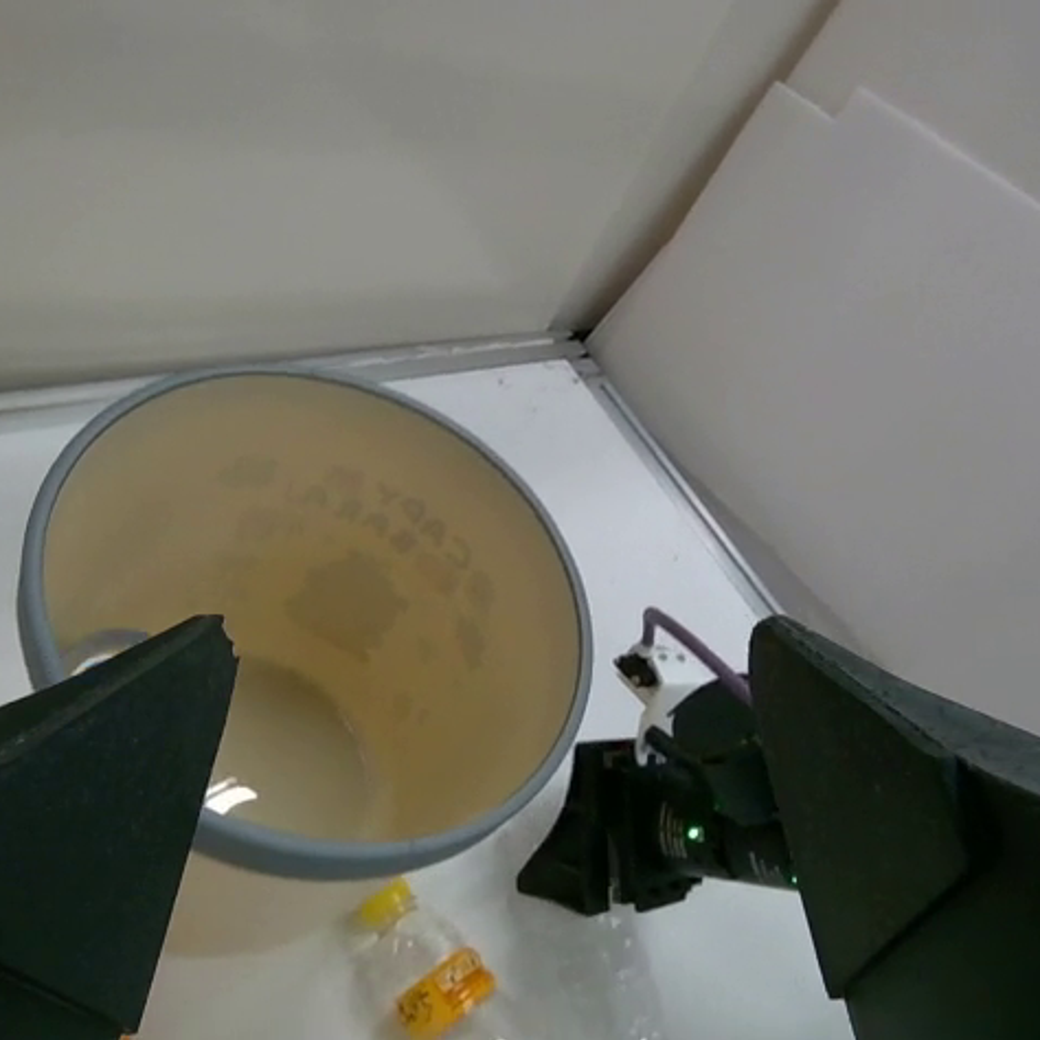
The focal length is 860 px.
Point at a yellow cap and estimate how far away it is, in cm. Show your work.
Pixel: (391, 900)
Edge pixels: (360, 923), (410, 890)
Size in pixels = √((410 - 360)² + (923 - 890)²) = 60 px
Actual size ≈ 3.5 cm
Depth = focal length × actual size / size in pixels = 860 × 3.5 / 60 = 50.2 cm
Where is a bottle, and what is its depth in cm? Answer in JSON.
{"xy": [435, 999], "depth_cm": 47.2}
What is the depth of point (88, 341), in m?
0.657
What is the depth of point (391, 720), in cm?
56.4
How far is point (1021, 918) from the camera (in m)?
0.069
